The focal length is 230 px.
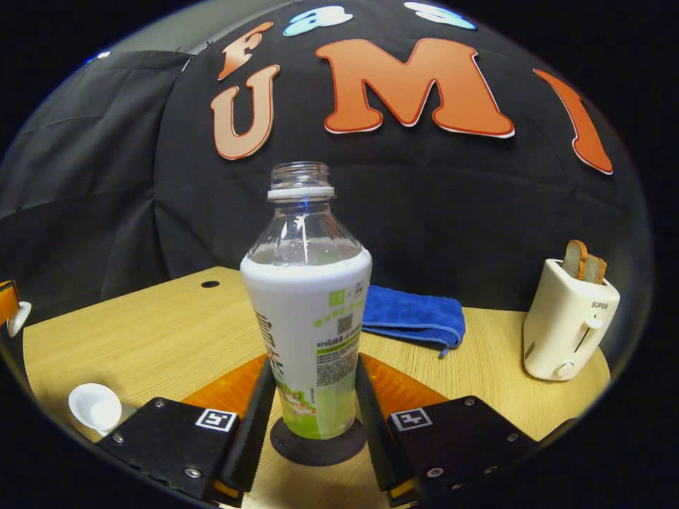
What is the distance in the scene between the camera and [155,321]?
1.078 feet

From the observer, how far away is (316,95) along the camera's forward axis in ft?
1.17

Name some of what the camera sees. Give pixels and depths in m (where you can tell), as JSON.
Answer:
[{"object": "teacup", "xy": [95, 407]}, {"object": "bottle", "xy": [309, 318], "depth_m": 0.080}, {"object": "table", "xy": [155, 332], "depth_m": 0.290}, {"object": "coaster", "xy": [317, 445]}, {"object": "toaster", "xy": [567, 321]}]

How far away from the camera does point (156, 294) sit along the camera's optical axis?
457mm

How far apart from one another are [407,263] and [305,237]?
14.02 inches

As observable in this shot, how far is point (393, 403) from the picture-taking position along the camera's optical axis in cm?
8.0

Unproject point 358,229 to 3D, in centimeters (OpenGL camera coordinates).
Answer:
(3.8, 5.4, -42.9)

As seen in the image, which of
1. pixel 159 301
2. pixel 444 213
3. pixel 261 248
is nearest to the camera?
pixel 261 248

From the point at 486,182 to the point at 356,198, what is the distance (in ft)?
0.79

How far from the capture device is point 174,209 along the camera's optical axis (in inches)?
25.86

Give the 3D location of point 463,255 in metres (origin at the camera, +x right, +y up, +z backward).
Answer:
(0.222, -0.001, -0.359)

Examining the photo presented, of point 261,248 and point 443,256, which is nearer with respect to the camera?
point 261,248

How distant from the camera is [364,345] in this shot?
32.0 centimetres

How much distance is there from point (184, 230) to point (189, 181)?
0.681ft

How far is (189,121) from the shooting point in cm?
52.9

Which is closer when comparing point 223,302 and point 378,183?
point 378,183

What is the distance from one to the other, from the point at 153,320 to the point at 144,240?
544mm

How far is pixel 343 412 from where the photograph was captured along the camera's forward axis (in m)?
0.11
